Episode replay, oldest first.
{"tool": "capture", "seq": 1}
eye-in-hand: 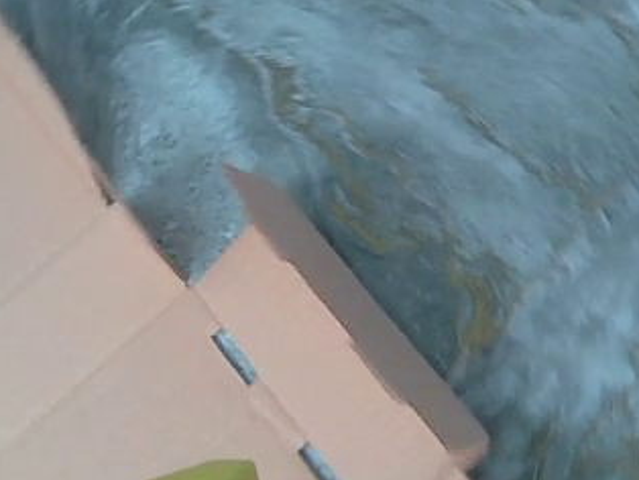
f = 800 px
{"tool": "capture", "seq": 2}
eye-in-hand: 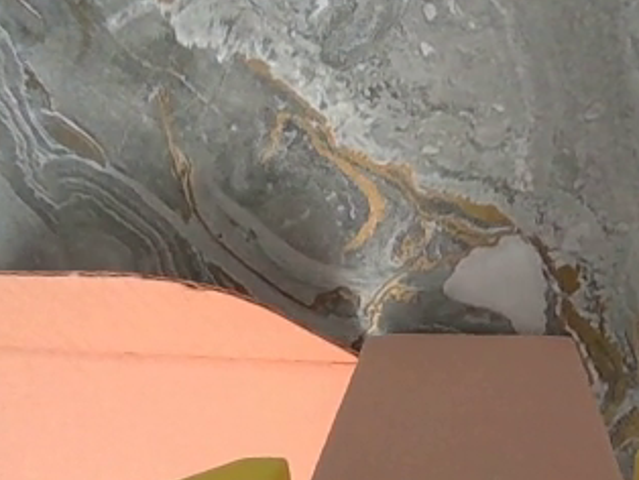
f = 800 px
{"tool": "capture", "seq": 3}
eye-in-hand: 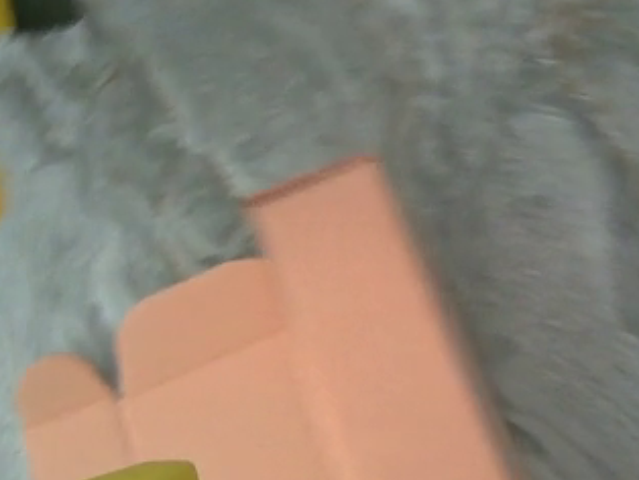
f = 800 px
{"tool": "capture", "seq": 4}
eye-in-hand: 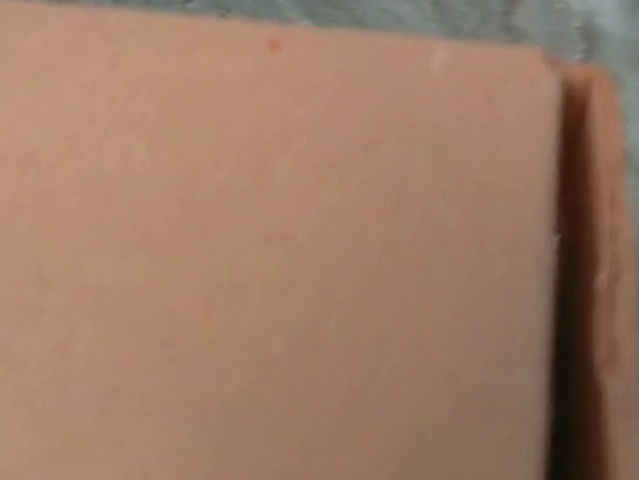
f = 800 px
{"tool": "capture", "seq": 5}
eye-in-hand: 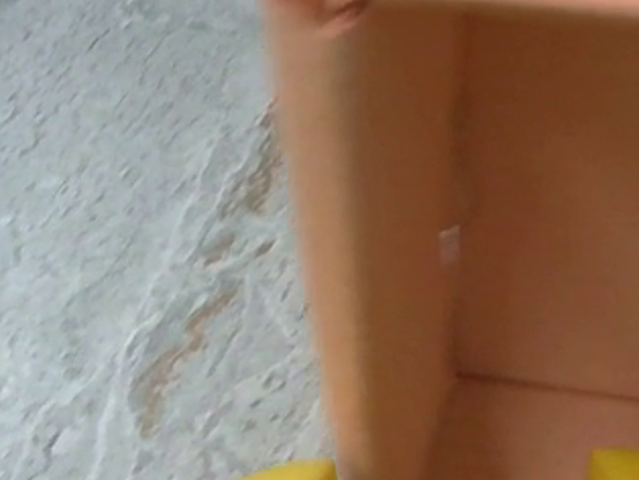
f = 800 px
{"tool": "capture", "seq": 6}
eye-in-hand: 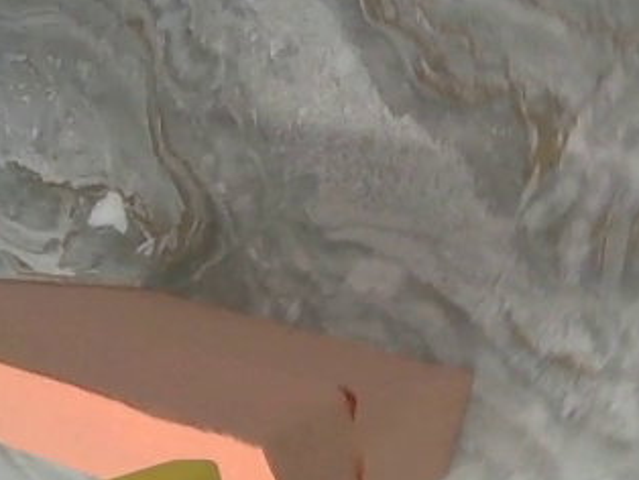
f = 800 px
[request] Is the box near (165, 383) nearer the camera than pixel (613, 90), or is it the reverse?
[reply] The box near (165, 383)
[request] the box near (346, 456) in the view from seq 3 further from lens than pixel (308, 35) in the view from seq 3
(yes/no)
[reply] No
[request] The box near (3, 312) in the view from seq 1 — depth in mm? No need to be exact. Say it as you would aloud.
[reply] Two hundred eighty-two millimetres
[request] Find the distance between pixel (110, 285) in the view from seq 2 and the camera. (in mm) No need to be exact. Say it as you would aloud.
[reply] One hundred sixty-two millimetres
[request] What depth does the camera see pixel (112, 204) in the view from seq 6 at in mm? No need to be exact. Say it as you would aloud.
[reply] Three hundred seventy-nine millimetres
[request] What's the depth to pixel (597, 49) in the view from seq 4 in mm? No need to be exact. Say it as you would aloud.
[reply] One hundred seventy-seven millimetres
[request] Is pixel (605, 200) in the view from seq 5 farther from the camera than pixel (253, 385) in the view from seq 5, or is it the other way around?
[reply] Pixel (253, 385) in the view from seq 5
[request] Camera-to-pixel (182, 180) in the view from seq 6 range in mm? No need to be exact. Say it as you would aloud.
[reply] Three hundred sixty-five millimetres
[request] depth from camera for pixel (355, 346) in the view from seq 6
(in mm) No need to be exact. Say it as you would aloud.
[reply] Three hundred five millimetres
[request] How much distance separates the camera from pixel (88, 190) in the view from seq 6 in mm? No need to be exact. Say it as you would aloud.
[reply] Three hundred eighty-six millimetres
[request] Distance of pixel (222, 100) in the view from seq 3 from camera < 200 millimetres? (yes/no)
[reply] No
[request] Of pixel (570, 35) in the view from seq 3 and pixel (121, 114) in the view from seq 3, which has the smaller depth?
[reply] Pixel (570, 35) in the view from seq 3
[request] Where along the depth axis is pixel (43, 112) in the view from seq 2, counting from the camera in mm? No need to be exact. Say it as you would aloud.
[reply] One hundred seventy-six millimetres
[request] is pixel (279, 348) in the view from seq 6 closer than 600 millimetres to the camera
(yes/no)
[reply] Yes
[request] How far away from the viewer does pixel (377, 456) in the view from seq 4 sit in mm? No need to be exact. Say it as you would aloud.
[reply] Fifty-four millimetres
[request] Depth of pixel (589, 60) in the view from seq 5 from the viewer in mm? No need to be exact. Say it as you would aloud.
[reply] Ninety-one millimetres
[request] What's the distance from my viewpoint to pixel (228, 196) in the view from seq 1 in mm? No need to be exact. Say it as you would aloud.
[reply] Two hundred sixty-nine millimetres
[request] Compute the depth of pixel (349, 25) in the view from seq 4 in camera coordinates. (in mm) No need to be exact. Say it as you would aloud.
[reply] One hundred eighty-nine millimetres
